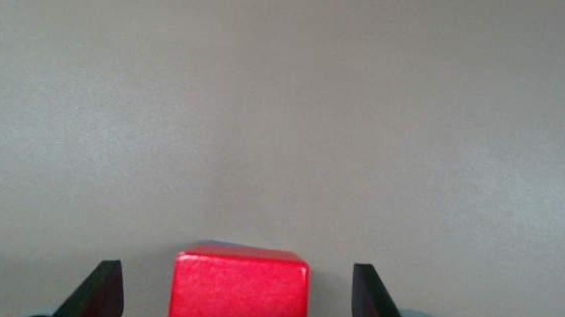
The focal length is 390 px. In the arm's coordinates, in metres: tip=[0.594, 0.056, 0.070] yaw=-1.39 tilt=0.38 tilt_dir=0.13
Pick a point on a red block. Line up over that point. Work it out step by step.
Red block: pixel (238, 299)
Spot straight below the gripper: (241, 272)
Offset right in the picture ≈ -0.002 m
Offset up in the picture ≈ -0.010 m
Picture right, in the arm's axes = (cos(yaw), sin(yaw)) = (cos(-1.39), sin(-1.39)) = (0.180, -0.984)
Picture up, in the arm's axes = (-sin(yaw), cos(yaw)) = (0.984, 0.180)
Move = offset right × picture right + offset up × picture up = -0.002 × (0.180, -0.984) + (-0.010) × (0.984, 0.180) = (-0.010, 0.000) m
Goal = tip + move = (0.594, 0.056) + (-0.010, 0.000) = (0.584, 0.056) m
Length of the move = √((-0.010)² + 0.000²) = 0.010 m
Lined up before the move (within 0.02 m)? 0.010 < 0.02, so yes
